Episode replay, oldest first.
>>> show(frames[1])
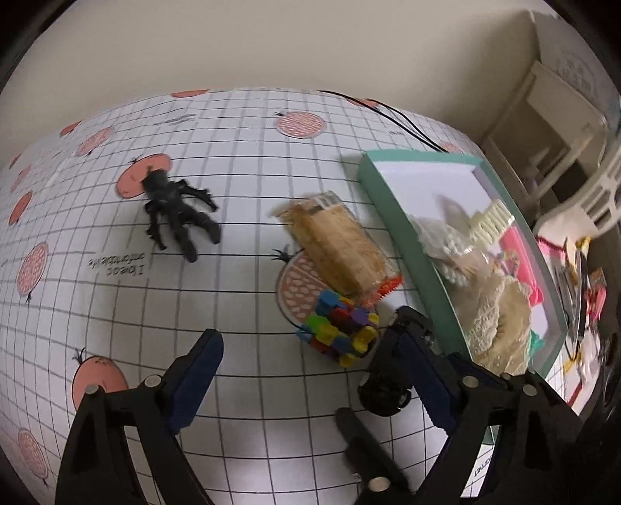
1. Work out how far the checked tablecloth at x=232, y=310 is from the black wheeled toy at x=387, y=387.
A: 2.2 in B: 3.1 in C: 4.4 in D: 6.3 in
C: 4.4 in
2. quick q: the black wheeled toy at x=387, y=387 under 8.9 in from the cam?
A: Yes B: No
A: Yes
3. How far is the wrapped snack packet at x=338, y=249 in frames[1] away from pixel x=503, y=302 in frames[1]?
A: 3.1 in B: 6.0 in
B: 6.0 in
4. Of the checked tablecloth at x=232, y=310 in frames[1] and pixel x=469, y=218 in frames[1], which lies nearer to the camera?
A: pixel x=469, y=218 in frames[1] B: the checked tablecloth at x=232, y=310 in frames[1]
B: the checked tablecloth at x=232, y=310 in frames[1]
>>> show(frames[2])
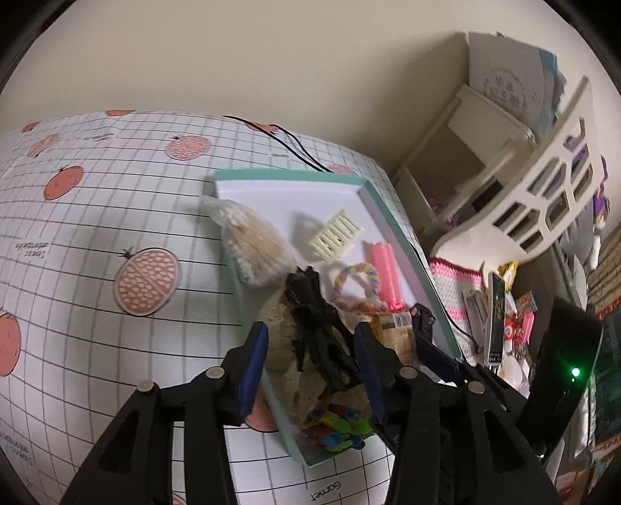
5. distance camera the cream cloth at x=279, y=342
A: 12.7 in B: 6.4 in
B: 6.4 in
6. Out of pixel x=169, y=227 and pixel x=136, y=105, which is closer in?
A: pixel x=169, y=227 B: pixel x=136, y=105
A: pixel x=169, y=227
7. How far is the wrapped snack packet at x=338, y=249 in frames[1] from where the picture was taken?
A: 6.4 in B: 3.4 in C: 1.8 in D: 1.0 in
A: 6.4 in
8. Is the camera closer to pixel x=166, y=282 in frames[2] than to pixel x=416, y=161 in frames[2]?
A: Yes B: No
A: Yes
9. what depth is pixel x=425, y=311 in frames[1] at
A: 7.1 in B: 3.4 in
A: 7.1 in
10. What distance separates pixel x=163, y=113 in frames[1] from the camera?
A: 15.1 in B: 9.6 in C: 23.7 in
B: 9.6 in
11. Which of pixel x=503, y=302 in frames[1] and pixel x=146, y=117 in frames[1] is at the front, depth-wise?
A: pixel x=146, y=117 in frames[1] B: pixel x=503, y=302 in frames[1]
B: pixel x=503, y=302 in frames[1]
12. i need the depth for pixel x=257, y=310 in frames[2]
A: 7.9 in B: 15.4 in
A: 7.9 in
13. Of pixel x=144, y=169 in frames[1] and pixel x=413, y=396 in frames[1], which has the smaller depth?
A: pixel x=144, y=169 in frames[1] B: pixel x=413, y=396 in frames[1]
B: pixel x=413, y=396 in frames[1]
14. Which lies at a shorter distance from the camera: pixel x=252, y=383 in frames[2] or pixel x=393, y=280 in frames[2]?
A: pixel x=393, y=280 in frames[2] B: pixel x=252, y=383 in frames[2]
B: pixel x=252, y=383 in frames[2]
